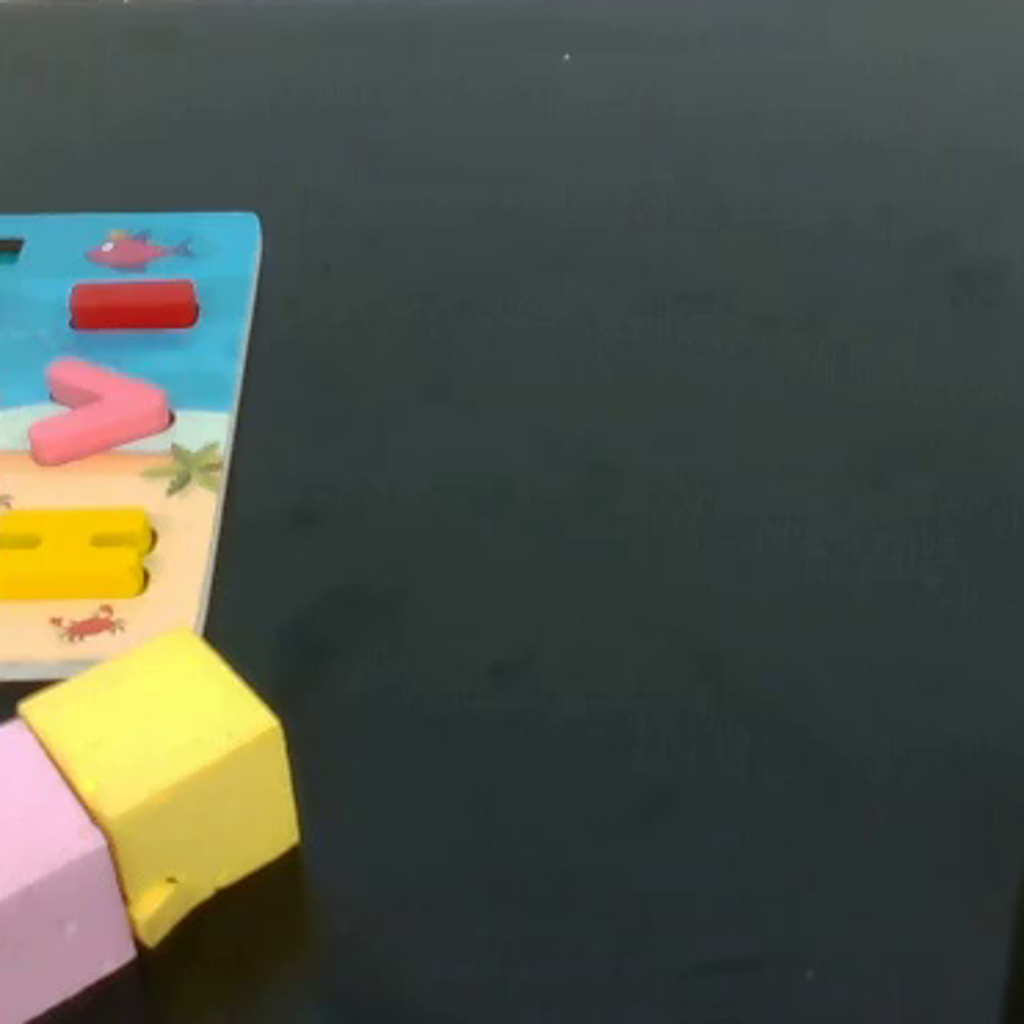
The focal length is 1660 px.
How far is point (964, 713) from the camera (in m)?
0.330
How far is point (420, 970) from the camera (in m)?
0.290
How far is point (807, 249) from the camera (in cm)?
44.9
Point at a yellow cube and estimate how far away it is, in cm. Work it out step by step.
Position in the image: (166, 768)
Opposite edges: (118, 657), (234, 880)
Size in the image = sqrt((234 - 118)**2 + (880 - 657)**2) = 251 px
Physical size ~ 4.5 cm
Distance from the camera = focal length * physical size / size in the image = 1660 * 4.5 / 251 = 29.8 cm
